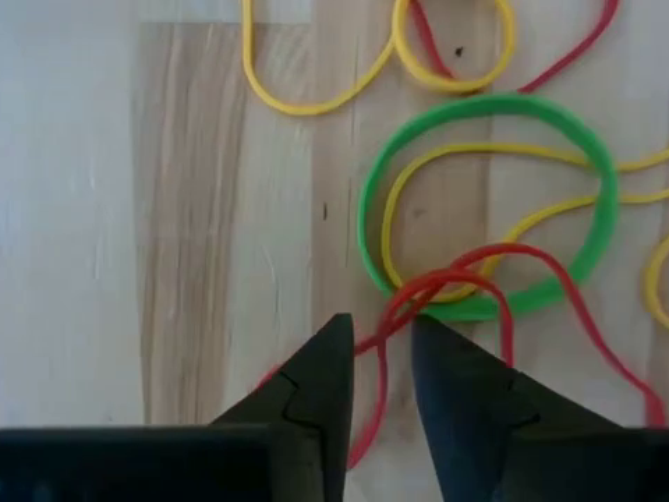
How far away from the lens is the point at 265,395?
0.07 meters

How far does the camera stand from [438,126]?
10.7 cm

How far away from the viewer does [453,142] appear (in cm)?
10.8

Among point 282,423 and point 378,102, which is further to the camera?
point 378,102

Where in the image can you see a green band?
(588, 180)

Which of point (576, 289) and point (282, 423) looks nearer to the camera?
point (282, 423)

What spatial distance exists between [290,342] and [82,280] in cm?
5.4

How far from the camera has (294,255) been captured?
0.365ft

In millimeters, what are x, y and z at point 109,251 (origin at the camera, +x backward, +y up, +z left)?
(-111, 0, 55)

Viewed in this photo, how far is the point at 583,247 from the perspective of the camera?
110 mm

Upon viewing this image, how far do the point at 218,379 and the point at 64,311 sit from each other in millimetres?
42

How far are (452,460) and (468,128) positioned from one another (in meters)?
0.07

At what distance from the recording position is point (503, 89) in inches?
4.18

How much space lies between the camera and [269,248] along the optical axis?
111mm

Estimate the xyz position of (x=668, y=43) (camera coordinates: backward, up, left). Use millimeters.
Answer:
(-105, 49, -79)

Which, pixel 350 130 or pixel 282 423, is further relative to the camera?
pixel 350 130

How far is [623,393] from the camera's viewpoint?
0.374 ft

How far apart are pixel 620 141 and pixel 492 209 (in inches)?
1.38
